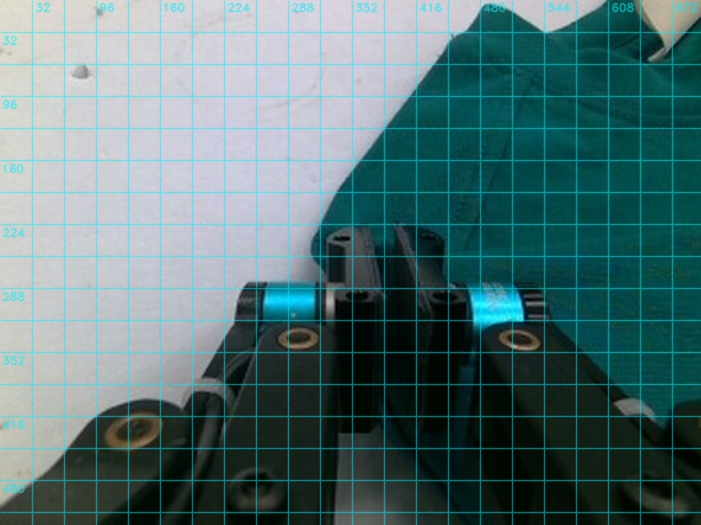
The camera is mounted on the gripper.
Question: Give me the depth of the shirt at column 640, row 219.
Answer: About 12.1 cm.

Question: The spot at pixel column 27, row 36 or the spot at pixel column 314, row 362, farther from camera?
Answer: The spot at pixel column 27, row 36.

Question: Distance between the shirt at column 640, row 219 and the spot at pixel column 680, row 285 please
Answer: About 2.2 cm.

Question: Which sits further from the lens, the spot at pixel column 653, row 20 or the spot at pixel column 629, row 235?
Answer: The spot at pixel column 653, row 20.

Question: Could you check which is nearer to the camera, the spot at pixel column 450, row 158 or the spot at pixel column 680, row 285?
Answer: The spot at pixel column 680, row 285.

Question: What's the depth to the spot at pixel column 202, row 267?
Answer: About 11.6 cm.

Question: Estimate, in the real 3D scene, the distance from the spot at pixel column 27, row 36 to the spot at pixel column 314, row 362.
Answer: About 16.6 cm.

